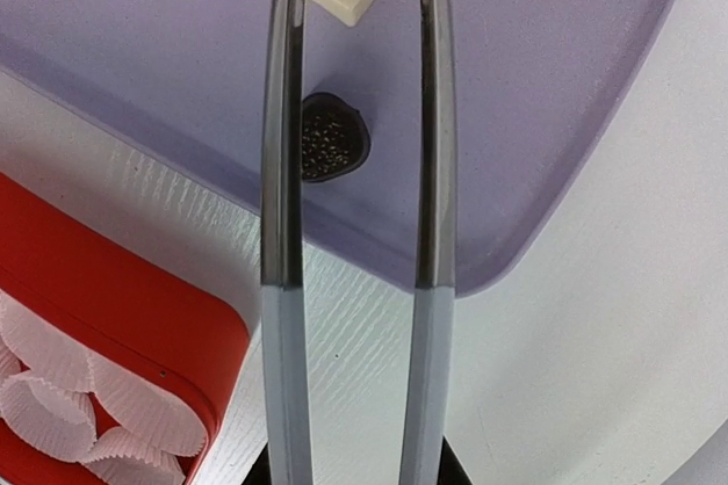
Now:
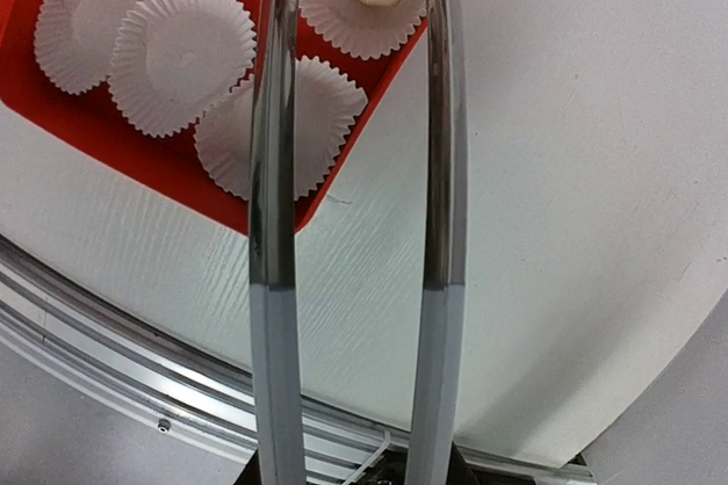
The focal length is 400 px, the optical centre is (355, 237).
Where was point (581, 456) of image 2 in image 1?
out of view
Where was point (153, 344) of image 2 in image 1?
out of view
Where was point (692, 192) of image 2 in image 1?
[592, 459]
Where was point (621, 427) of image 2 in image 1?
out of view
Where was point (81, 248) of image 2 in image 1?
hidden
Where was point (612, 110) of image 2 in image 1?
[473, 437]
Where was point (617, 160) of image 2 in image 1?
[480, 467]
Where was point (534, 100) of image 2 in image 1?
[369, 445]
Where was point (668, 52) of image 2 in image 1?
[569, 366]
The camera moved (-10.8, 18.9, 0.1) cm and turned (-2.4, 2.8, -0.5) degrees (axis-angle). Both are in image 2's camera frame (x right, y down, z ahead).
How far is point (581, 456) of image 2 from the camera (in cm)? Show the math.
Same point in image 1: out of view, so can't triangulate
Depth by eye ≈ 36.8 cm
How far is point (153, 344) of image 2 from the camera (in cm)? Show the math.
Same point in image 1: out of view, so can't triangulate
Depth by eye ≈ 25.7 cm
